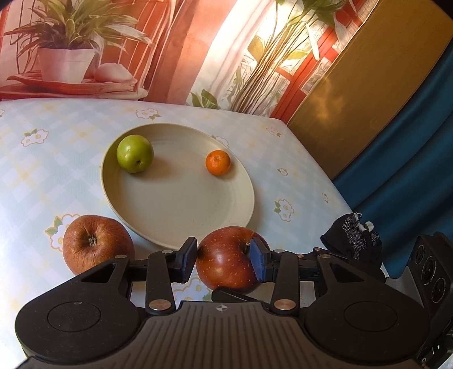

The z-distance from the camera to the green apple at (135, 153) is 220mm.
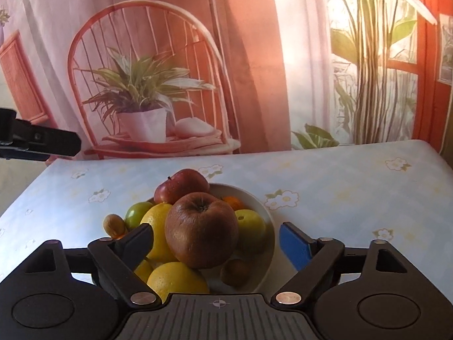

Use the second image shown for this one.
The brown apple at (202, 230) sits 184mm from the camera.
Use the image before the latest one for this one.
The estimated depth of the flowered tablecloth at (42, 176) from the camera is 186mm.
